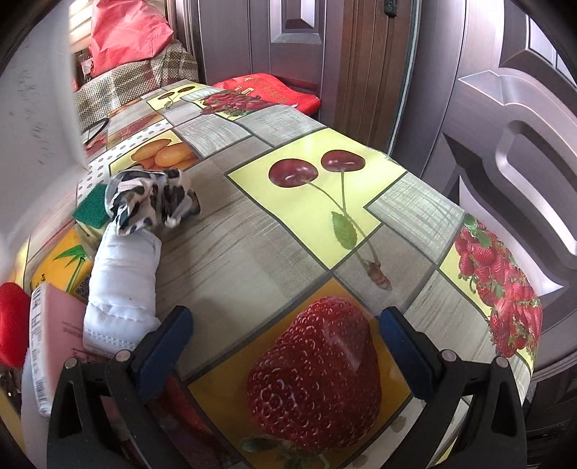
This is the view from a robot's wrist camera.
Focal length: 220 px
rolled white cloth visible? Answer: yes
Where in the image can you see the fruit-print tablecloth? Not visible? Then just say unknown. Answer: (x=324, y=223)
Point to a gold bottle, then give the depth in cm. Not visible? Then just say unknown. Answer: unknown
